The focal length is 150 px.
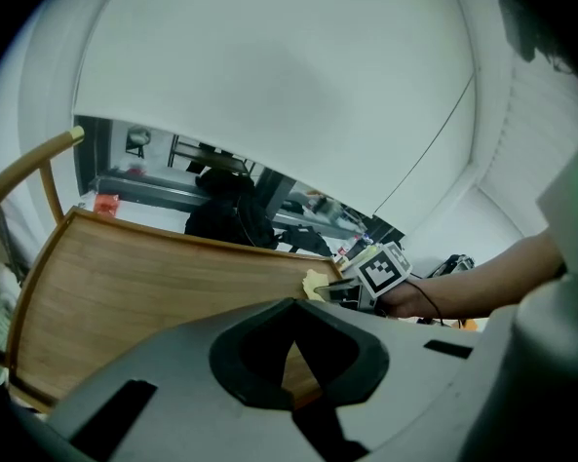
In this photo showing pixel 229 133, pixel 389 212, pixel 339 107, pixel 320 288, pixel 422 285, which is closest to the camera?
pixel 422 285

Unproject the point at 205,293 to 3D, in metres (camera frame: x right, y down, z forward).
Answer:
(-0.129, 0.098, 0.201)

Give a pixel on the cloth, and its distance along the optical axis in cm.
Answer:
(315, 284), 32.5 cm

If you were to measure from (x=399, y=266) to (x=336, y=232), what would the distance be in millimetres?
1201

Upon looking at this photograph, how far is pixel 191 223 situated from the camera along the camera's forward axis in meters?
0.534

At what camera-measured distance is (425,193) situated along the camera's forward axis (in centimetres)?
126.0

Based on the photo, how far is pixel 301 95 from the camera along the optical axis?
1.238 feet

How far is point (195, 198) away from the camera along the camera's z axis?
64.1cm

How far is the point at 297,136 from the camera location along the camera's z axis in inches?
19.11

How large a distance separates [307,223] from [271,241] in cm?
46.7

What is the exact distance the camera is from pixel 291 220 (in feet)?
3.334

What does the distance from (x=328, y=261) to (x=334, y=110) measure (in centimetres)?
54.6

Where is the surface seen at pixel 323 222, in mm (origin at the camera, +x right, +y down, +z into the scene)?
(317, -77, 1347)

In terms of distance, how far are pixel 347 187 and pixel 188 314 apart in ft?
2.766

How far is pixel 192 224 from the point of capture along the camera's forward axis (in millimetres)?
532

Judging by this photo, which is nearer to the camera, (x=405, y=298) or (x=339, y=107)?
(x=405, y=298)

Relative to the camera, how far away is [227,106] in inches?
13.33

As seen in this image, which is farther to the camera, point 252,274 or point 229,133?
point 229,133
